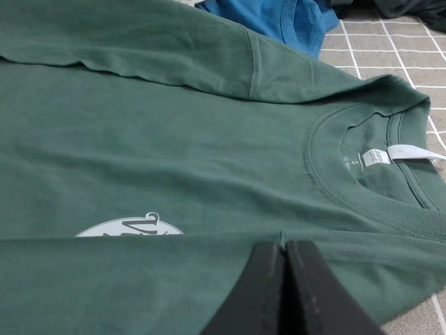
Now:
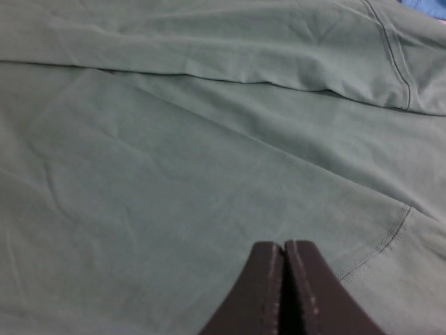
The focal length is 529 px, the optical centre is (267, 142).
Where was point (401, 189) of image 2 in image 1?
[260, 188]
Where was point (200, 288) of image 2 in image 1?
[69, 317]
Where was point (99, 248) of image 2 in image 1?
out of view
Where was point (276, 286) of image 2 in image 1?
on the gripper
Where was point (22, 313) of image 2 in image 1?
out of view
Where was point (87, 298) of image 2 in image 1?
out of view
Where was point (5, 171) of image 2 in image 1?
out of view
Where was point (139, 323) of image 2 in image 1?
out of view
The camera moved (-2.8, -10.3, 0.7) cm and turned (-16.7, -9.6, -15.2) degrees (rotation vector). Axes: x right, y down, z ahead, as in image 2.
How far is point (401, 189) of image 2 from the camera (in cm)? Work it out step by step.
Same point in image 1: (260, 188)
Lens distortion: small
Corrected for the turn = (260, 188) rotated by (16.7, 9.6, 15.2) degrees = (358, 42)
Disparity in y = 42 − 189 = -147 px
Pixels from centre = 42 − 142 = -100 px
Depth = (focal length × move down − pixels from centre × move ahead) ÷ disparity = (529 × (-10.3) − (-100) × 0.7) ÷ (-147) = (-5448.7 − (-70)) ÷ (-147) = -5378.7 ÷ (-147) = 36.6 cm
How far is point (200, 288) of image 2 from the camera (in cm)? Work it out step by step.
Same point in image 1: (69, 317)
Lens distortion: small
Corrected for the turn = (69, 317) rotated by (16.7, 9.6, 15.2) degrees = (154, 113)
Disparity in y = 113 − 288 = -175 px
Pixels from centre = 113 − 142 = -29 px
Depth = (focal length × move down − pixels from centre × move ahead) ÷ disparity = (529 × (-10.3) − (-29) × 0.7) ÷ (-175) = (-5448.7 − (-20.3)) ÷ (-175) = -5428.4 ÷ (-175) = 31.0 cm
